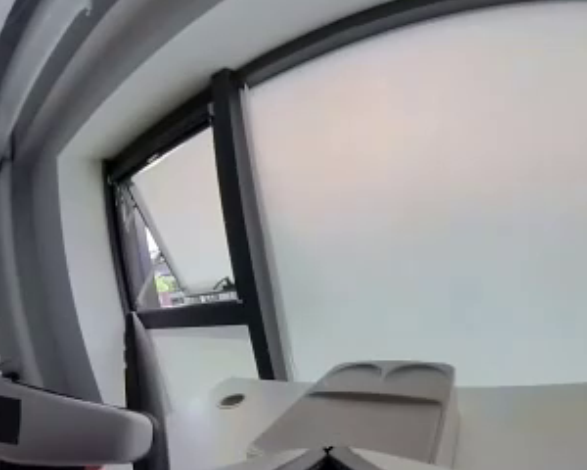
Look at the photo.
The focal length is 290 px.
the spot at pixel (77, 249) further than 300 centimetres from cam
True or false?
False.
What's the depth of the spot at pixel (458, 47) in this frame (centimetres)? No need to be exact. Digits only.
75
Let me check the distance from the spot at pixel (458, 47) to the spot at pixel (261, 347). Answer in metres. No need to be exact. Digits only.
1.14
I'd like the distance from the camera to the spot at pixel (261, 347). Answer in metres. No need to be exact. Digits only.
0.98
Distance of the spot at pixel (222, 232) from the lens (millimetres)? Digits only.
1279
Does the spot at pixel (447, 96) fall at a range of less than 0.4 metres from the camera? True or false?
False.
